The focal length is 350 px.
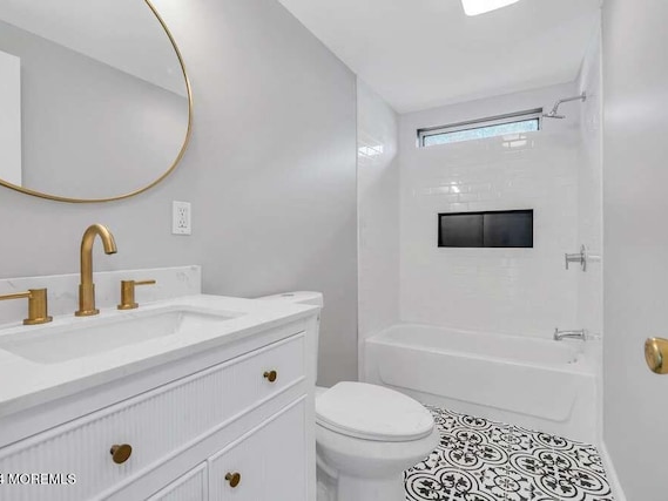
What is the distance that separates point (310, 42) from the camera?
201 centimetres

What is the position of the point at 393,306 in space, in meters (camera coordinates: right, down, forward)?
(0.53, 0.50, 3.15)

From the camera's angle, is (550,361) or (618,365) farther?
(550,361)

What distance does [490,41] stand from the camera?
6.89ft

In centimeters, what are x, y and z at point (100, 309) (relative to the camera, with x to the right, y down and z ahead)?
(-68, 17, 102)

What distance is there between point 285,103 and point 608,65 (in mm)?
1542

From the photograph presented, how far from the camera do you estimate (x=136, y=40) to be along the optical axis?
1167 mm

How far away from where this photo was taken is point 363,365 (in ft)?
8.47

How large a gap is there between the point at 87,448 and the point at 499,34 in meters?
2.52

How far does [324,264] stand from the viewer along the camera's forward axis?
2129mm

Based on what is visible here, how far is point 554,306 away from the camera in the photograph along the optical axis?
8.74 ft

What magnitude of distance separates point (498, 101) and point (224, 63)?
2303 mm

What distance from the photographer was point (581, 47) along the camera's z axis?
85.0 inches

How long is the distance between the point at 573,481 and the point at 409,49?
2476 mm

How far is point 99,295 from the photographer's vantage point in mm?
1034

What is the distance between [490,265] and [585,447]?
53.5 inches

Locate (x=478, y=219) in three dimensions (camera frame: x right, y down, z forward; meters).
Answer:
(1.19, -0.25, 2.90)

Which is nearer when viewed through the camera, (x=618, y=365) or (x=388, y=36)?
(x=618, y=365)

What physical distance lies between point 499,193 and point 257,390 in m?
2.66

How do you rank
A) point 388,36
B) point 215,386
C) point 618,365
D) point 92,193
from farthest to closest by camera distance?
point 388,36
point 618,365
point 92,193
point 215,386

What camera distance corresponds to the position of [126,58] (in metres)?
1.15

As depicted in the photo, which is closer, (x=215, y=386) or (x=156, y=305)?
(x=215, y=386)

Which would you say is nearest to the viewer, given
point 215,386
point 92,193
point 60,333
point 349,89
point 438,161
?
point 215,386
